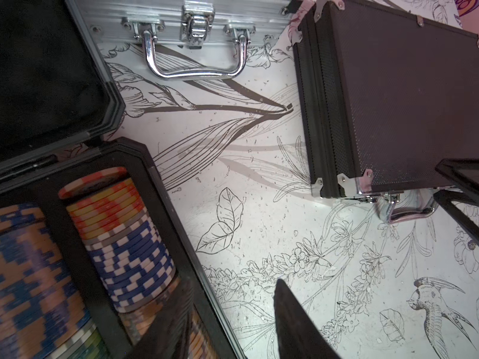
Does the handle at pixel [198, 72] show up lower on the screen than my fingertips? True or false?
False.
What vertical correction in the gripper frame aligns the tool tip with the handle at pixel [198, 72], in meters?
Up 0.083 m.
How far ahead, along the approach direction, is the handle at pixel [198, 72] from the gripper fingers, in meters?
0.170 m.
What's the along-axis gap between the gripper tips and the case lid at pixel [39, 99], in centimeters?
6.9 cm.
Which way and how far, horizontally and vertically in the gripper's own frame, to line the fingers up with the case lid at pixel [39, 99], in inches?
Left 4.7 in / up 2.8 in.
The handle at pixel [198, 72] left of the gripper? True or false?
True.
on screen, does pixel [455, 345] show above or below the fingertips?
Below.
